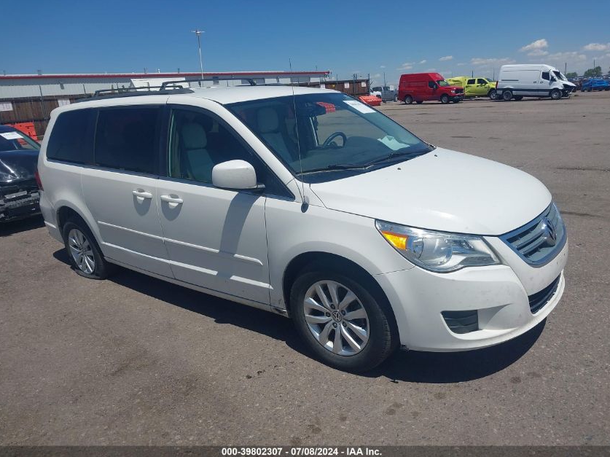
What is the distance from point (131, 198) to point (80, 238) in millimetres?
1354

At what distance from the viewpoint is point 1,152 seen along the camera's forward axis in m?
7.89

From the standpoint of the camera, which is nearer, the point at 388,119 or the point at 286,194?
the point at 286,194

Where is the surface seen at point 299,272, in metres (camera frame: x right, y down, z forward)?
(-0.04, 0.29, 3.47)

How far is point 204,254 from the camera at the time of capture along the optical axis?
400 cm

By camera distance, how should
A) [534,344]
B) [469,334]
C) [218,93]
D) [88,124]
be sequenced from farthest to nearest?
[88,124]
[218,93]
[534,344]
[469,334]

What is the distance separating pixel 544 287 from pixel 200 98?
9.19 ft

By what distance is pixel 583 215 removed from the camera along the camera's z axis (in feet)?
21.6

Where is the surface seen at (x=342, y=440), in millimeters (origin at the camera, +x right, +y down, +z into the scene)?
(205, 1149, 2808)

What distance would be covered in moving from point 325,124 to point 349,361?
2.07 metres

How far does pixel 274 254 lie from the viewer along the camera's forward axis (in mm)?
3526

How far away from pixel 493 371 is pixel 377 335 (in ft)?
2.70

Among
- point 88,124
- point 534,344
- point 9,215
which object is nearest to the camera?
point 534,344

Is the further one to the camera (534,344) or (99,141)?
(99,141)

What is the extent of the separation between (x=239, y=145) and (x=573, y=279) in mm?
3170

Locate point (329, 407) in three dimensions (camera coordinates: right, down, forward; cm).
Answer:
(15, 107, 310)

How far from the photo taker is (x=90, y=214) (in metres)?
5.02

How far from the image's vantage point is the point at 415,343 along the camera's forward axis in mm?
3075

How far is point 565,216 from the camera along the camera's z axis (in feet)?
21.6

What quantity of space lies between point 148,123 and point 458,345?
304 cm

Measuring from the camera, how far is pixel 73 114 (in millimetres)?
5291

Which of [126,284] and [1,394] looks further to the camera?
[126,284]

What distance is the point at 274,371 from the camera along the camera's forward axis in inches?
139
